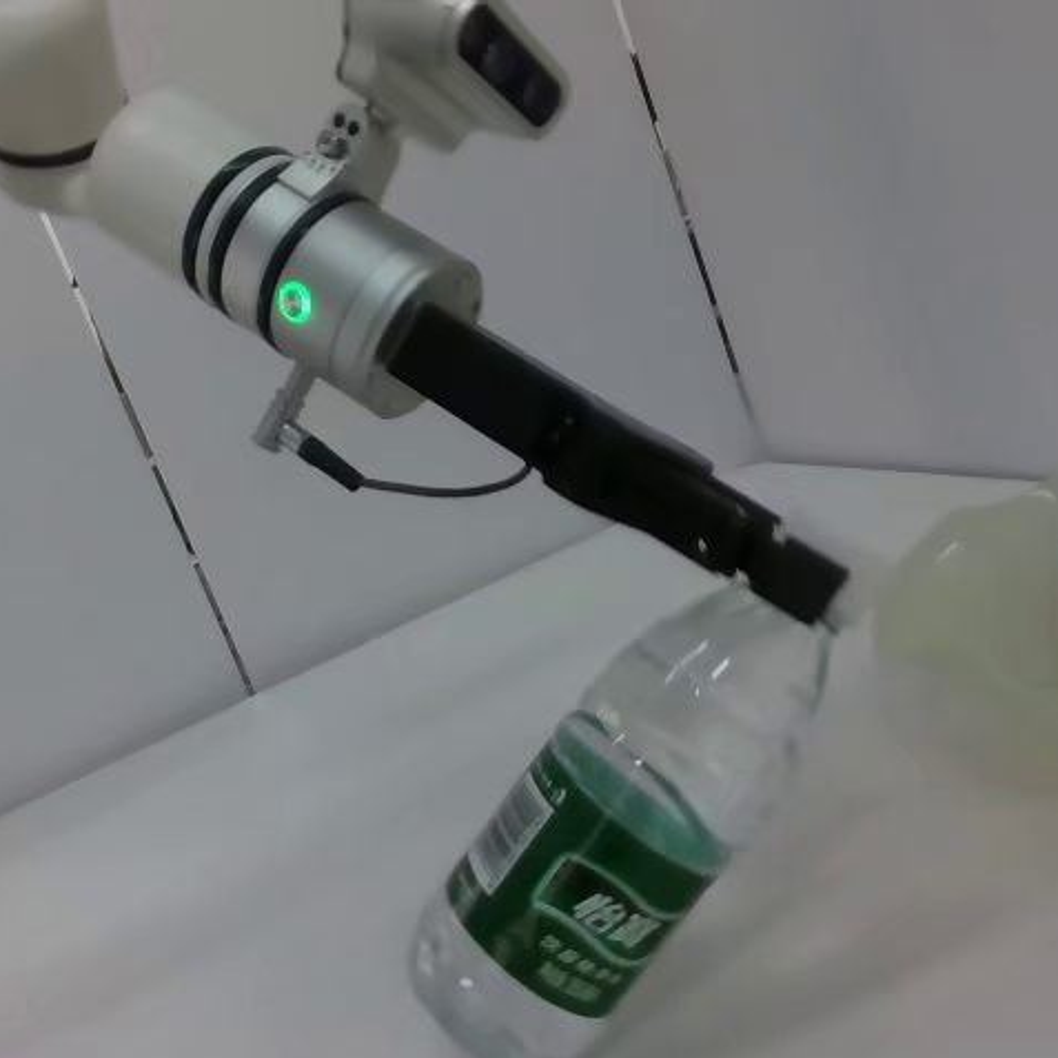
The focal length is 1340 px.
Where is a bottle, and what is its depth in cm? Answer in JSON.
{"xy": [655, 781], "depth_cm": 36.5}
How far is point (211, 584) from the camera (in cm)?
89.0
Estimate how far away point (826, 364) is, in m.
0.852
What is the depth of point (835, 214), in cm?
78.1
